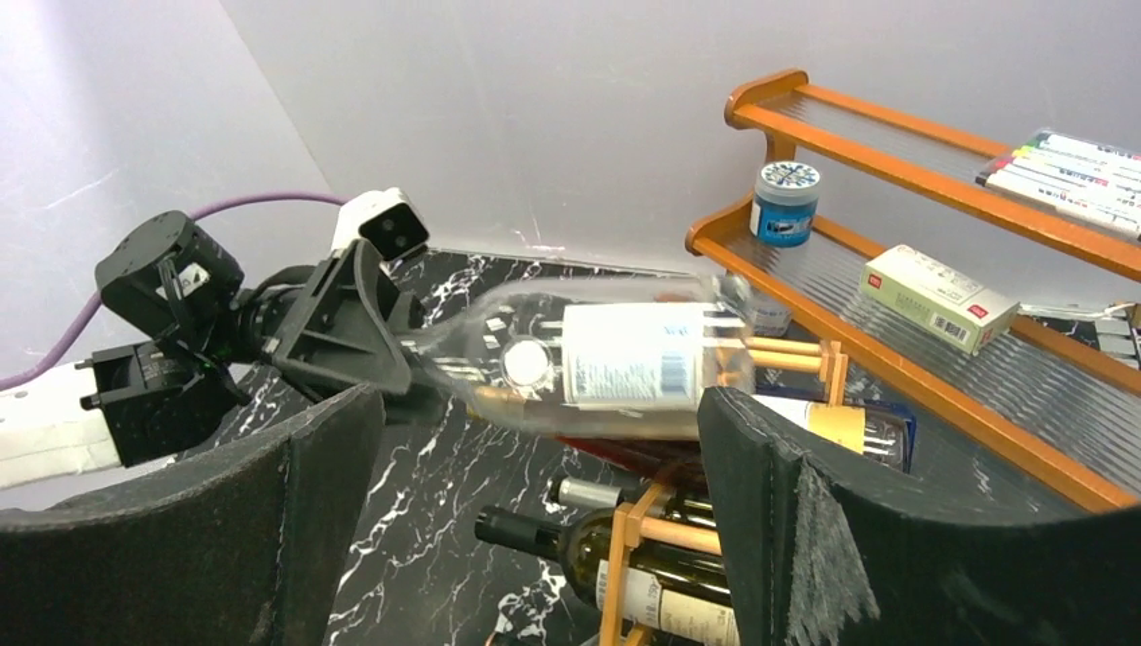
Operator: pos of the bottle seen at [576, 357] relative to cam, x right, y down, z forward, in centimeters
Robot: (0.2, 1.4, 29.1)
